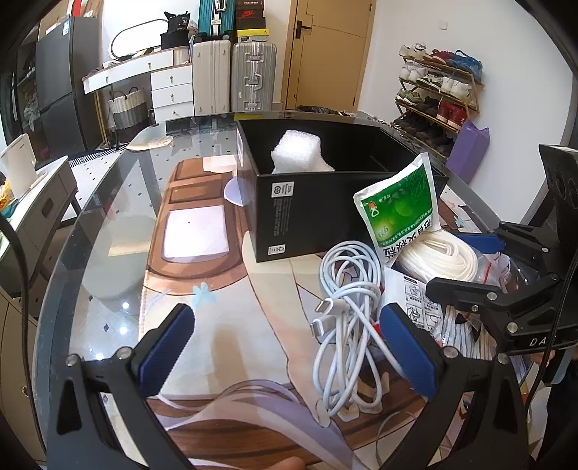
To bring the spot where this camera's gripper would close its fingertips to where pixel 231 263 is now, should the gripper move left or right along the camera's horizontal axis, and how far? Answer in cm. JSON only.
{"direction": "left", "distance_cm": 4.3}

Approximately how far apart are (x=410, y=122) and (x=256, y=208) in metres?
1.893

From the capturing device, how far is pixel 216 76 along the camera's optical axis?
1.304 metres

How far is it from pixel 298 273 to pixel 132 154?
14.42 inches

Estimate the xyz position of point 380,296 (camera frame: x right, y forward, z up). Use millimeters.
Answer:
(59, 129, -35)

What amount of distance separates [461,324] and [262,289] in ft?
0.498

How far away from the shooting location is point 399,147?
21.3 centimetres

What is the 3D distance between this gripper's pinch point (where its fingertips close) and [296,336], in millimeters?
26

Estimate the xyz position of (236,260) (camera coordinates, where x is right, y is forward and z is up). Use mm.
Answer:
(-39, 167, -16)

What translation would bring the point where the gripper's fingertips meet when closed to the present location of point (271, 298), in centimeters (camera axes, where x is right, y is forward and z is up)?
(-1.1, 1.8, -0.5)

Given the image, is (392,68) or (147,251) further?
(392,68)

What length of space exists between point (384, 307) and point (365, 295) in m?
0.020

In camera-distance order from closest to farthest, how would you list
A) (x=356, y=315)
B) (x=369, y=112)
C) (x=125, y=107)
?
1. (x=356, y=315)
2. (x=125, y=107)
3. (x=369, y=112)

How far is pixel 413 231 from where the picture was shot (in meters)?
0.148

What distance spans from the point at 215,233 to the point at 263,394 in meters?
0.133

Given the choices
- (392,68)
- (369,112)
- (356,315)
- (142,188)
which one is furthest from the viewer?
(369,112)

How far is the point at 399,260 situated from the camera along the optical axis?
15.7cm

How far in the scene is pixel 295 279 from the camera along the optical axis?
162 millimetres

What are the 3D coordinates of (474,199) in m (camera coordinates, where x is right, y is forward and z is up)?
(0.374, 0.321, 0.083)

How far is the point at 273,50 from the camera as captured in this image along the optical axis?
4.070ft

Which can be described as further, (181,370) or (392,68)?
(392,68)

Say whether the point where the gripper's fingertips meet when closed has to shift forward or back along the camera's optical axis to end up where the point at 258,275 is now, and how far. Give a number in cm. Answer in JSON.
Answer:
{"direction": "forward", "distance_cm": 3.0}

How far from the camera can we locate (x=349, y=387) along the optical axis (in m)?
0.090

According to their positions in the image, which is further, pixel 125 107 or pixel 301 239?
pixel 125 107

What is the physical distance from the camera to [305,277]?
0.537 feet

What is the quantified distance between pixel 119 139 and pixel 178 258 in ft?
6.737

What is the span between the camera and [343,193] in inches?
5.61
